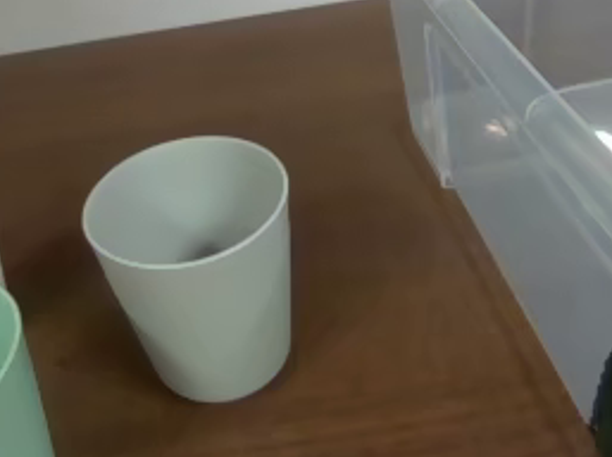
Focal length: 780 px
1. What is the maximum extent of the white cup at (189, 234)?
4 in
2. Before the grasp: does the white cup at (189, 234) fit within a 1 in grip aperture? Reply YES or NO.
NO
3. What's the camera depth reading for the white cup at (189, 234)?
13 in
